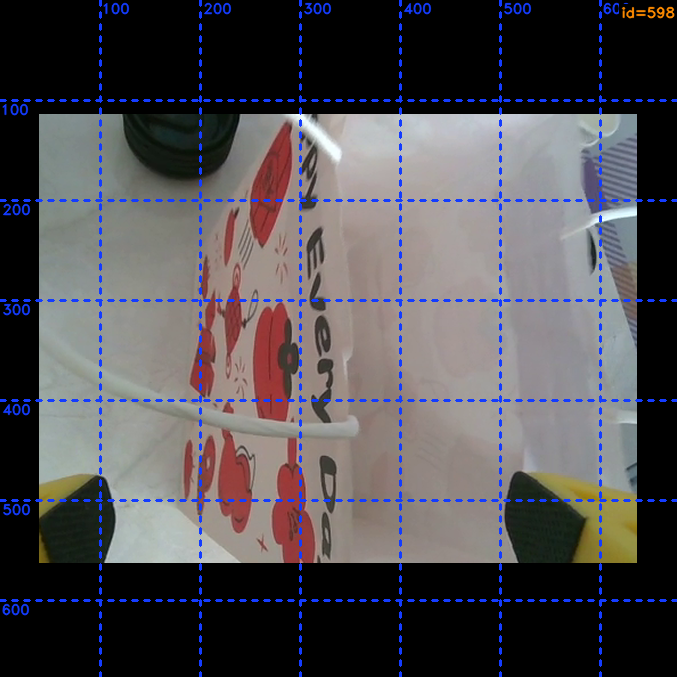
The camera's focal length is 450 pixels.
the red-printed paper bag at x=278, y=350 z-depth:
17.0 centimeters.
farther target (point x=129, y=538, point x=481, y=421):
Point x=129, y=538.
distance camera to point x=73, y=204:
33.3 centimeters.
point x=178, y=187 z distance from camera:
37.7 centimeters.
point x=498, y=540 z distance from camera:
22.9 centimeters.
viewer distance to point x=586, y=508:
7.6 centimeters.
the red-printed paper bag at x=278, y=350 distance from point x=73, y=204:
27.0 centimeters.
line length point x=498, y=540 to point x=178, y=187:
35.1 centimeters.
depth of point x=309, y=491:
14.7 centimeters.
